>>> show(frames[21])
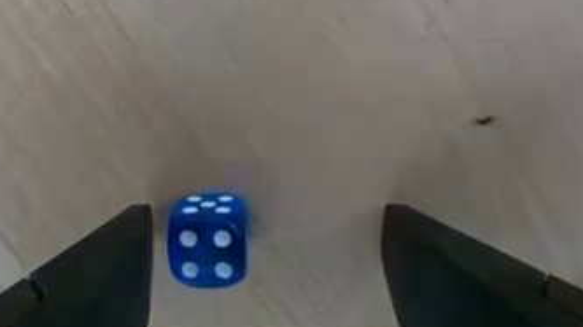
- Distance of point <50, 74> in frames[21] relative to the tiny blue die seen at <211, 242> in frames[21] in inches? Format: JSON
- {"value_in": 1.7}
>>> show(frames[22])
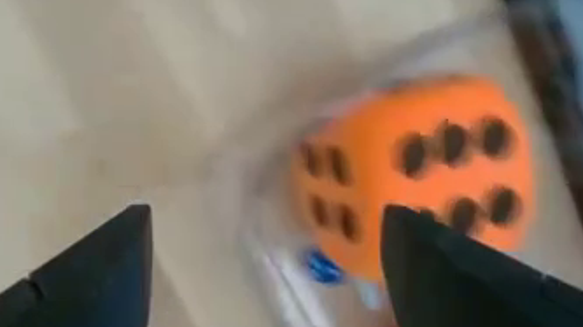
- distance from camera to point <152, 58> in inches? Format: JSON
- {"value_in": 10.5}
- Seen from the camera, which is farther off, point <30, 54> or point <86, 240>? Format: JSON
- {"value": "point <30, 54>"}
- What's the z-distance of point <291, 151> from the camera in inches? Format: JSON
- {"value_in": 11.8}
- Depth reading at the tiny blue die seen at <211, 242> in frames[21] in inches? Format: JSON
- {"value_in": 3.9}
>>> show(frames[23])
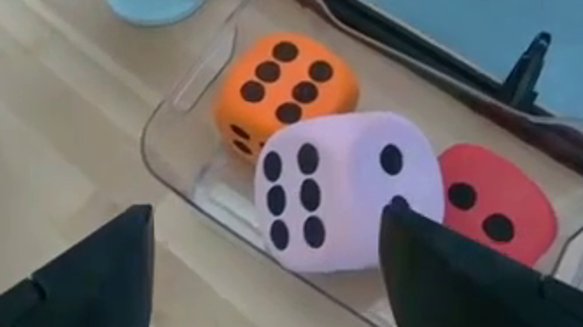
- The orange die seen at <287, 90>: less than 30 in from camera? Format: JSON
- {"value": true}
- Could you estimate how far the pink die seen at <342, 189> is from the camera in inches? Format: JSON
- {"value_in": 11.6}
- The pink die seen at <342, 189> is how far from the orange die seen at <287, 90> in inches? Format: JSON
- {"value_in": 4.6}
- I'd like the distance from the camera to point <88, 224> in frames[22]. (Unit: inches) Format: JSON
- {"value_in": 10.4}
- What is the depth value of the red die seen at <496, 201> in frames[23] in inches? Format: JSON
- {"value_in": 14.4}
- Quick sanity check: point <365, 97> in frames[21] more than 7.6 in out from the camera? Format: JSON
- {"value": false}
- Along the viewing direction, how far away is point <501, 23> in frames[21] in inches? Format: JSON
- {"value_in": 4.0}
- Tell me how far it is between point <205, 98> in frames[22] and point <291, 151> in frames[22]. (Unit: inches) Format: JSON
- {"value_in": 2.1}
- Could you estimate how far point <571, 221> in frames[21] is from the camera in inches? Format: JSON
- {"value_in": 4.5}
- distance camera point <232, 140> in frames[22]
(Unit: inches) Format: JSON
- {"value_in": 11.3}
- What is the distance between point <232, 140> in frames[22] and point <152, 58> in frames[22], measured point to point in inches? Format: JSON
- {"value_in": 2.2}
